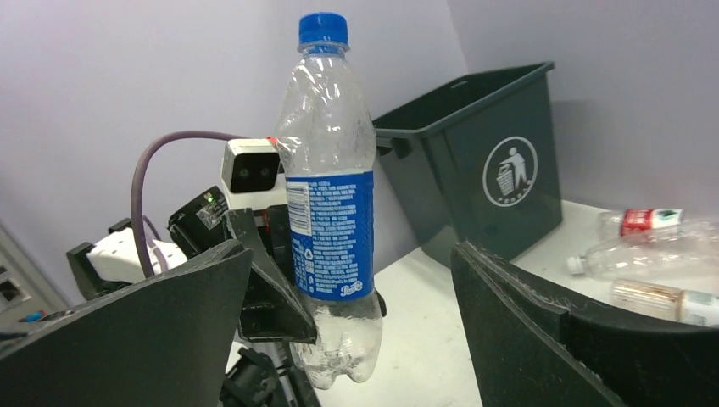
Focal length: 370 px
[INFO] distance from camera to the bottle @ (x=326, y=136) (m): 0.216
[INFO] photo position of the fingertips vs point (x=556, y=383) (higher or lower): higher
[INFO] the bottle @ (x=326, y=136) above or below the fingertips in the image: above
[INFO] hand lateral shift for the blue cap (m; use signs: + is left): 0.021
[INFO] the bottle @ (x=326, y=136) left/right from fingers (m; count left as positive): 0.015
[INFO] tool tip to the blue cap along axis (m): 0.194
